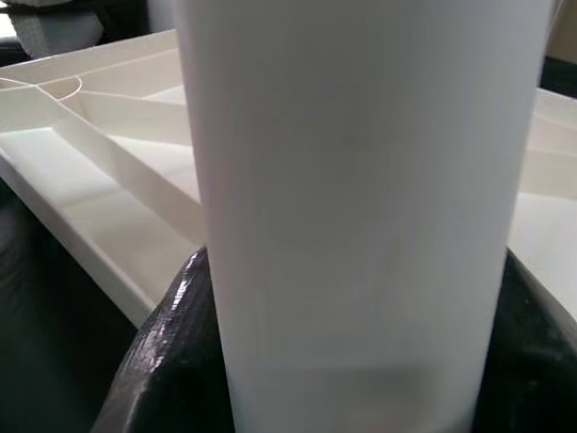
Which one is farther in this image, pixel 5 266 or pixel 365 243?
pixel 5 266

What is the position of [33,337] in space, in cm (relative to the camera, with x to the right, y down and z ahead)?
(-11.4, 5.4, 19.7)

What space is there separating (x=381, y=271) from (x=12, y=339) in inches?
7.99

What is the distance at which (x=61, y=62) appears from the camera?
0.320 meters

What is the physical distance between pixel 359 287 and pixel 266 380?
18 millimetres

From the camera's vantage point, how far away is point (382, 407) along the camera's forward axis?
5.7 centimetres

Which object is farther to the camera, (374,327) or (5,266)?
(5,266)

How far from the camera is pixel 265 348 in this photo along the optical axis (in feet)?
0.185

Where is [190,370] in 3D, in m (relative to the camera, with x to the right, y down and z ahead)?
(-0.013, 0.020, 0.057)

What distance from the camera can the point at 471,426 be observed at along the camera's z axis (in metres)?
0.062

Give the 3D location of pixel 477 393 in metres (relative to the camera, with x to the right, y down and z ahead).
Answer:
(0.027, 0.025, 0.061)

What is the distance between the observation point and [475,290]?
0.180 feet

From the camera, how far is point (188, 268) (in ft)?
0.235

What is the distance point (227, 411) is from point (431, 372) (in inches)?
1.14

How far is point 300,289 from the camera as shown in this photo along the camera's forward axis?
2.09 inches

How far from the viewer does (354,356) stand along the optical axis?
5.5 cm

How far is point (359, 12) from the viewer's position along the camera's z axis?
0.043 m

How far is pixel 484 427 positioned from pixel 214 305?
0.139 feet

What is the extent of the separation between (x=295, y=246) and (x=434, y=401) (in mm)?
28

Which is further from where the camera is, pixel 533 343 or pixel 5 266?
pixel 5 266
